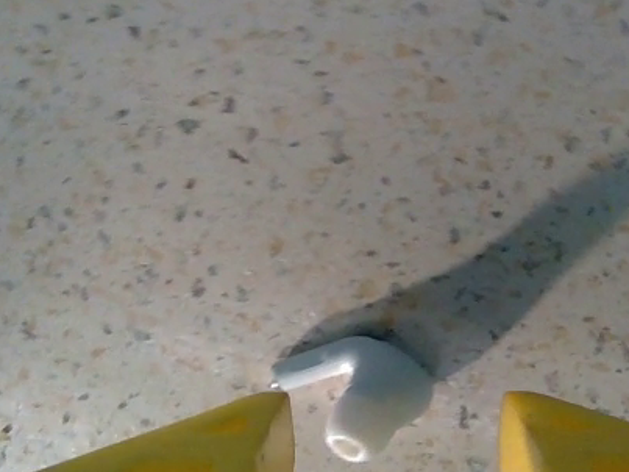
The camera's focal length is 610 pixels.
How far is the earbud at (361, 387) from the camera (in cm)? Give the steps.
Actual span ≈ 2.4 cm
Endpoints: (318, 341), (399, 427)
Span in the image = √((399 − 318)² + (427 − 341)²) = 118 px
Depth = focal length × actual span ÷ span in the image = 610 × 2.4 ÷ 118 = 12.4 cm
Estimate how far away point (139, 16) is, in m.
0.120
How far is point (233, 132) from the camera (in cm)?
12.0
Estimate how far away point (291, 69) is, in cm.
11.6
